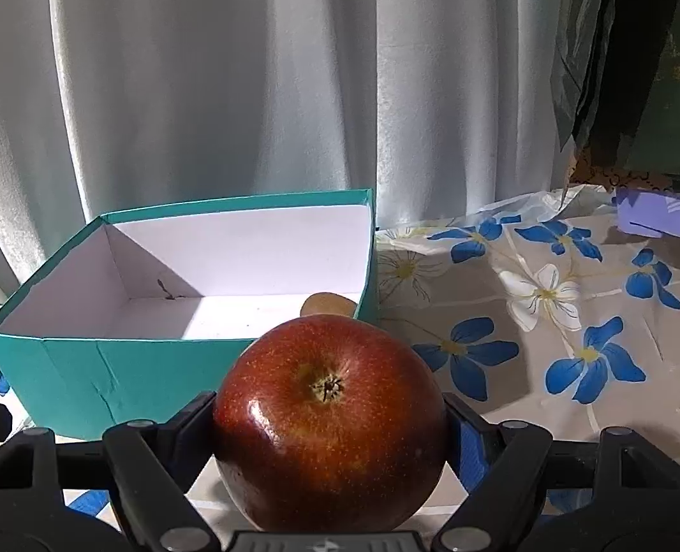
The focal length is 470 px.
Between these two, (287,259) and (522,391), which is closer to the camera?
(522,391)

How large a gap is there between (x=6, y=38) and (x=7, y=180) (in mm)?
162

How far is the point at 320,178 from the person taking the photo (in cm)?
54.7

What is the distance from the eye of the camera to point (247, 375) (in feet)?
0.370

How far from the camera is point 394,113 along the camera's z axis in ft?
1.684

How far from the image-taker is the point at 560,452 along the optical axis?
84 millimetres

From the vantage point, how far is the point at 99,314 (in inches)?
17.70

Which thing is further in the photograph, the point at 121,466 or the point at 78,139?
the point at 78,139

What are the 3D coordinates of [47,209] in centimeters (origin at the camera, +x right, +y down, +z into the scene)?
(-33.6, -7.9, 47.2)

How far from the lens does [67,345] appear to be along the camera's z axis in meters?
0.267

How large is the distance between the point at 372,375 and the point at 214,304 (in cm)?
39.4

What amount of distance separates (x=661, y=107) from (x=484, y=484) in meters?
0.364

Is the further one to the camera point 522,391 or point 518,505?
point 522,391

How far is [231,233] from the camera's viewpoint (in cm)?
44.9

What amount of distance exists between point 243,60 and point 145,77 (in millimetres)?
106

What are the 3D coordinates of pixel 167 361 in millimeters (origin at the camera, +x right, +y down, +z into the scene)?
(-101, 50, 263)

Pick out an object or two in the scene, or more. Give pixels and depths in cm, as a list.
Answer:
- glossy red apple (330, 422): 10.2 cm

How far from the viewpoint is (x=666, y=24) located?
0.848 feet
